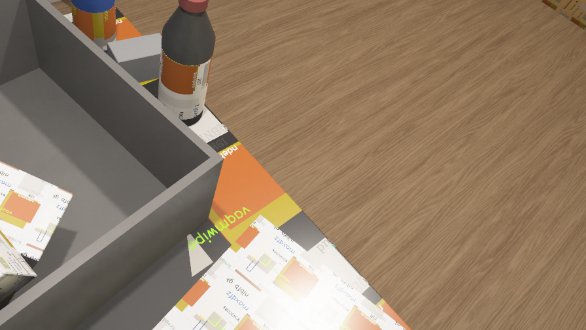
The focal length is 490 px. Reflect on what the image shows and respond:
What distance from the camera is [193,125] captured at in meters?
0.631

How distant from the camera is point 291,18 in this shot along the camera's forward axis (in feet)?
6.540

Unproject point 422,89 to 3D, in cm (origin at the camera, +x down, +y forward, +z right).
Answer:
(-30.2, 195.7, 51.9)

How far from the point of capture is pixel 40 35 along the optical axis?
557 millimetres

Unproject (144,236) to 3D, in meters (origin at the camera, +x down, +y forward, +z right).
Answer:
(0.064, 0.439, -0.133)

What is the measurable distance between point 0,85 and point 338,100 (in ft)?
4.340

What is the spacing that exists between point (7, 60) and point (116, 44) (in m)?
0.122

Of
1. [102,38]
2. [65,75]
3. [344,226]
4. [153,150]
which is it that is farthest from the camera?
[344,226]

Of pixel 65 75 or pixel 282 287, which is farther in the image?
pixel 65 75

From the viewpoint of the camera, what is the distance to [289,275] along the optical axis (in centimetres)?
54.6

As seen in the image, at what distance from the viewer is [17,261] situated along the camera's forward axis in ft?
1.203

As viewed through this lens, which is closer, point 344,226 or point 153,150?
point 153,150

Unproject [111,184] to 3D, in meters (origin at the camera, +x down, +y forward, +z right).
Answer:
(0.022, 0.548, -0.203)

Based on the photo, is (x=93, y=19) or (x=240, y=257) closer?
(x=240, y=257)

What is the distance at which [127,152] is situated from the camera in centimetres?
57.7

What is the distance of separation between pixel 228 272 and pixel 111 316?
0.405ft

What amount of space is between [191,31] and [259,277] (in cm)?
27.1

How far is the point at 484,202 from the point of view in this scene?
5.572ft

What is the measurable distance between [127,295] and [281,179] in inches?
41.41

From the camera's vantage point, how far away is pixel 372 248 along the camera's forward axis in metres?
1.473

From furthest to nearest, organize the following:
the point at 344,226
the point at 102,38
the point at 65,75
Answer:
1. the point at 344,226
2. the point at 102,38
3. the point at 65,75

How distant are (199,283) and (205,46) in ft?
0.825

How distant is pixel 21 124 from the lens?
1.841 feet
